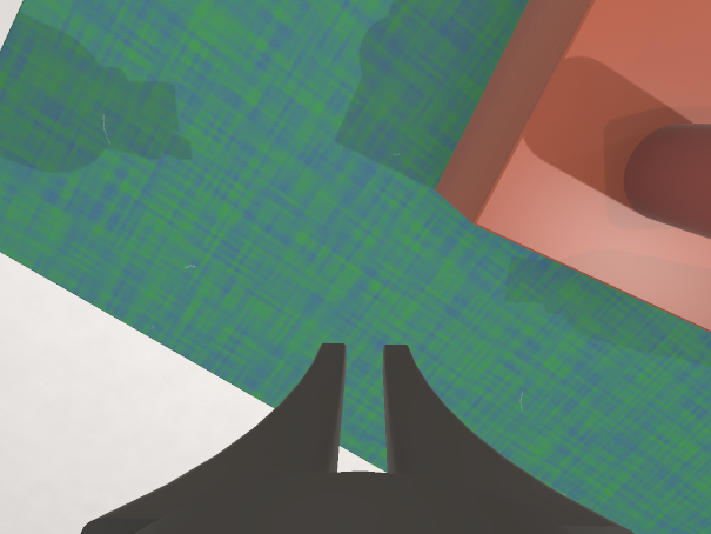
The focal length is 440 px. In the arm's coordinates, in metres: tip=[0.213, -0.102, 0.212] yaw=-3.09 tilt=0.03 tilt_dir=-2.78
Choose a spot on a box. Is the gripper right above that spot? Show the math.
Box: at (589, 120)
Spot straight below the gripper: (359, 228)
Error right in the image ≈ 0.085 m
Error up in the image ≈ 0.065 m
Image right, in the arm's axes = (cos(yaw), sin(yaw)) = (cos(-3.09), sin(-3.09)) = (-0.999, -0.052)
Image up, in the arm's axes = (-sin(yaw), cos(yaw)) = (0.052, -0.999)
Move = error right · image right + error up · image up = 0.085 · (-0.999, -0.052) + 0.065 · (0.052, -0.999) = (-0.082, -0.069) m
Goal = tip + move = (0.213, -0.102) + (-0.082, -0.069) = (0.131, -0.171) m
Distance to move = √((-0.082)² + (-0.069)²) = 0.107 m
Lined up (within 0.02 m)? 0.107 ≥ 0.02, so no
